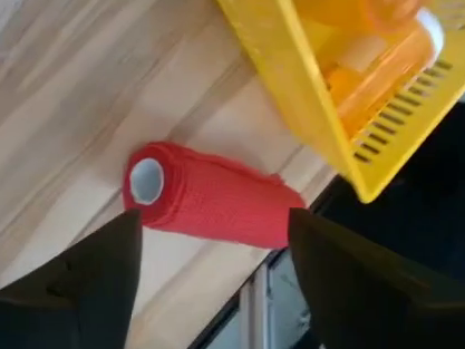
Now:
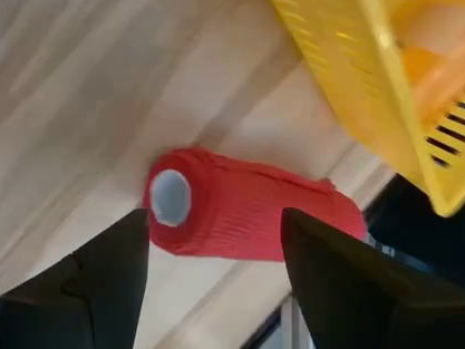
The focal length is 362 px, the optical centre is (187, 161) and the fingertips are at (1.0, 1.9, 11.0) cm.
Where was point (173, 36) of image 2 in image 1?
[150, 51]
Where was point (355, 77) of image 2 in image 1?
[297, 91]
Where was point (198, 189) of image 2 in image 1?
[170, 175]
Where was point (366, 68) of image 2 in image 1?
[301, 84]
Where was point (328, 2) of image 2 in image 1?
[273, 32]
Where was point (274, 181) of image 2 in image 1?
[233, 172]
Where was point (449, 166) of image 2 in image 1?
[372, 162]
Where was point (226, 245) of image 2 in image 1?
[193, 224]
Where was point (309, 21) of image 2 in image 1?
[260, 44]
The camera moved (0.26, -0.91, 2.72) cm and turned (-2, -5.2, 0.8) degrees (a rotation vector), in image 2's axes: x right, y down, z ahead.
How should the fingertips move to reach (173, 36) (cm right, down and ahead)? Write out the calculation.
In image 1: (150, 51)
Lens distortion: small
Corrected for the turn = (150, 51) rotated by (2, 5.2, -0.8) degrees = (181, 38)
Parallax in x = 181 − 173 = 8 px, too small to triangulate
Depth by eye ≈ 11.7 cm
Right of the camera = (x − centre x) × depth ÷ focal length = (173 − 187) × 11.7 ÷ 362 = -0.5 cm
Down from the camera = (y − centre y) × depth ÷ focal length = (36 − 161) × 11.7 ÷ 362 = -4.0 cm
Offset = (right, down, depth) − fingertips = (-0.5, -4.0, 11.7) − (1.0, 1.9, 11.0) = (-1.5, -5.9, 0.7) cm
Between the fingers? no
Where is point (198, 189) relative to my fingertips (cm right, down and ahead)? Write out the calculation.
In image 1: (170, 175)
Lens distortion: small
Corrected for the turn = (170, 175) rotated by (2, 5.2, -0.8) degrees = (203, 162)
Parallax in y = 162 − 189 = -27 px
Pixels from centre = 162 − 161 = 1 px
Depth = (focal length × move down − pixels from centre × move ahead) ÷ parallax = (362 × (-0.91) − 1 × 2.72) ÷ (-27) = (-329.42 − 2.72) ÷ (-27) = -332.14 ÷ (-27) = 12.3 cm
Right of the camera = (x − centre x) × depth ÷ focal length = (198 − 187) × 12.3 ÷ 362 = 0.4 cm
Down from the camera = (y − centre y) × depth ÷ focal length = (189 − 161) × 12.3 ÷ 362 = 1.0 cm
Offset = (right, down, depth) − fingertips = (0.4, 1.0, 12.3) − (1.0, 1.9, 11.0) = (-0.6, -0.9, 1.3) cm
Between the fingers? no
